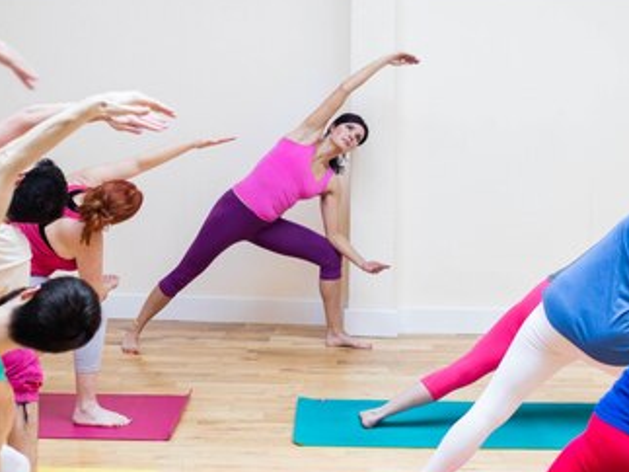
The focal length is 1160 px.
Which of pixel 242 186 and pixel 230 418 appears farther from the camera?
pixel 242 186

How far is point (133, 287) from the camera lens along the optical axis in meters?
6.09

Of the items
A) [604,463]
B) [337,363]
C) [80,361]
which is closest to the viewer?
[604,463]

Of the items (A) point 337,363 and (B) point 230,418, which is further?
(A) point 337,363

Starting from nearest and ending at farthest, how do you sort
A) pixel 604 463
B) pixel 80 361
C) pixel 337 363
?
pixel 604 463 < pixel 80 361 < pixel 337 363

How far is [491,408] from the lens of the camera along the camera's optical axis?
11.0ft

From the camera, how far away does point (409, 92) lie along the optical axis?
577 centimetres

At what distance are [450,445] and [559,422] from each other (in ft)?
3.95

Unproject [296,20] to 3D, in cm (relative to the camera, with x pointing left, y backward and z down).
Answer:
(9, -586, -107)

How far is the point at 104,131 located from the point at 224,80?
679 millimetres

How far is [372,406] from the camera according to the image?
15.1 ft

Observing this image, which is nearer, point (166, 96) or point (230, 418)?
point (230, 418)

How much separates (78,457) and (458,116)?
273cm

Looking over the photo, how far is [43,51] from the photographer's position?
590 cm

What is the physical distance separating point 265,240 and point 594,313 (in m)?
2.39

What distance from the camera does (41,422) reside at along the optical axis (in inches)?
173

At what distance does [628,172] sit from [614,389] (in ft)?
11.7

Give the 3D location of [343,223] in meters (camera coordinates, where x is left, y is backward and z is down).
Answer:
(-0.15, -5.92, -0.06)

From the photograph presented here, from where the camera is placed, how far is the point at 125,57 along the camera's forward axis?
592cm

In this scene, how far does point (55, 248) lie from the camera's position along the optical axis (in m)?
3.94

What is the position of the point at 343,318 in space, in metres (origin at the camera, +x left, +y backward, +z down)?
(-0.15, -5.88, 0.42)

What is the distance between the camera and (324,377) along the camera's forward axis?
5.03m

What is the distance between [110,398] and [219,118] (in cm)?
182
